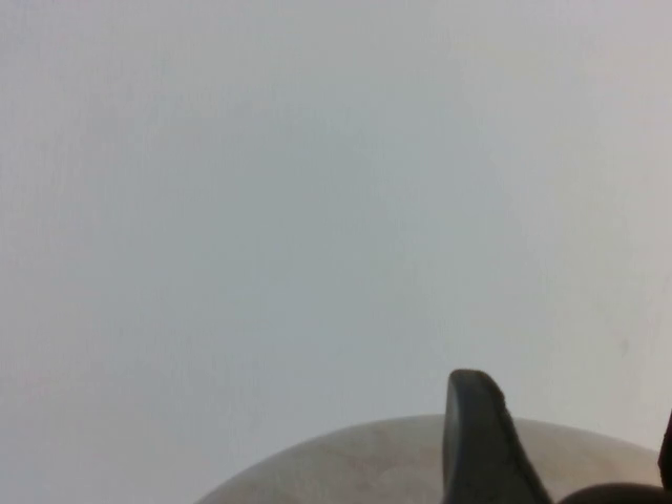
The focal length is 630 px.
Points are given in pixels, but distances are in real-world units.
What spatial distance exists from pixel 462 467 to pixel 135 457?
11.91 inches

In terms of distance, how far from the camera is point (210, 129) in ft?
1.054

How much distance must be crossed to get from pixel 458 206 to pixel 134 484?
24.5 cm

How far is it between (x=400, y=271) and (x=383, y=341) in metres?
0.045

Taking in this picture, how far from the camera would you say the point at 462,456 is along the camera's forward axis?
0.083 metres

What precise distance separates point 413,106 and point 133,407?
0.743ft

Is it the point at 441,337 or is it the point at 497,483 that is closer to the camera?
the point at 497,483

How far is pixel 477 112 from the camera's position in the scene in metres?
0.379

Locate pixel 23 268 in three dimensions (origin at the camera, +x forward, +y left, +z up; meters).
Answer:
(0.306, 0.147, -0.004)

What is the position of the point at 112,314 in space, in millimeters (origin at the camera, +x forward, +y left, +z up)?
(322, 111, -27)

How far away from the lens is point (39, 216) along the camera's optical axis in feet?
0.991

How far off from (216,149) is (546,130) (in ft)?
0.668

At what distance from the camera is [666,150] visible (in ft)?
1.380

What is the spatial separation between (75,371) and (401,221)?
19.8 centimetres

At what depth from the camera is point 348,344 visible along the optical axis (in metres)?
0.386

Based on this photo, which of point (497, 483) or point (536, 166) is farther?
point (536, 166)

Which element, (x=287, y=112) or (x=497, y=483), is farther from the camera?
(x=287, y=112)

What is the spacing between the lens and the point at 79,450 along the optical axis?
333mm

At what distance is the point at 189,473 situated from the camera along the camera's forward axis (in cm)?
36.2

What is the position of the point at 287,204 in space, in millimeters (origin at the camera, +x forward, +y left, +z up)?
(351, 25, 31)

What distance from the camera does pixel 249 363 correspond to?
365mm
